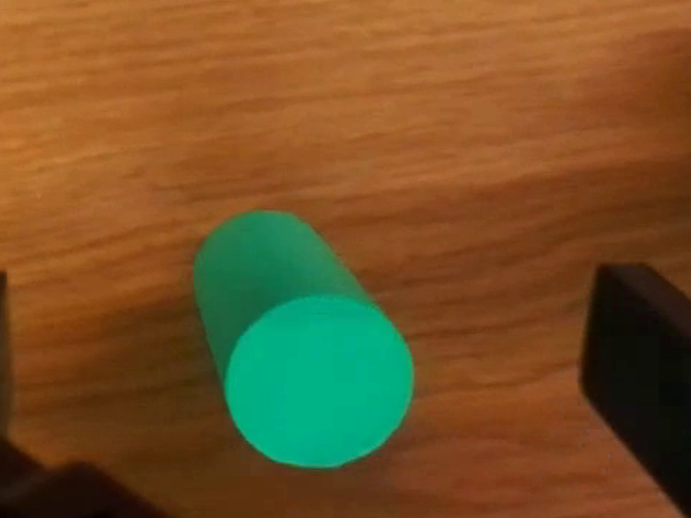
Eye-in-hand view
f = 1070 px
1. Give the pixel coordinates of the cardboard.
The camera can't see the cardboard from here.
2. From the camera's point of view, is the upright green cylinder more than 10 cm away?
yes
